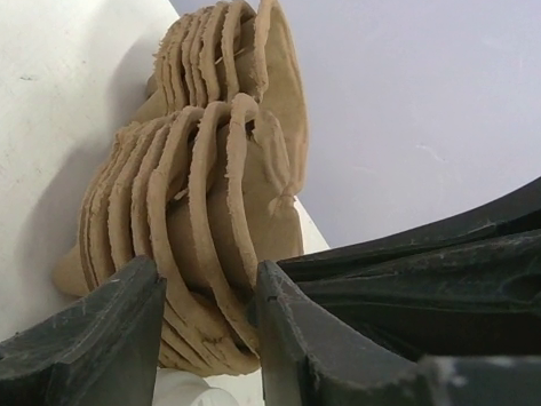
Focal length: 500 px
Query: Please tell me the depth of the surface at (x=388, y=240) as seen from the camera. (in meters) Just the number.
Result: 0.159
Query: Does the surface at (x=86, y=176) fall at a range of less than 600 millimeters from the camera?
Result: Yes
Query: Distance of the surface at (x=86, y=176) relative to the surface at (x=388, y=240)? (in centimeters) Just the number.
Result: 16.2
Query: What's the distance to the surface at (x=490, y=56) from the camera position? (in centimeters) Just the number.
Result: 44.2
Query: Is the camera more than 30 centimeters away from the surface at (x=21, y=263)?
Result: No
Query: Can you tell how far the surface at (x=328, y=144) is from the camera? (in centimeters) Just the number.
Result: 51.7
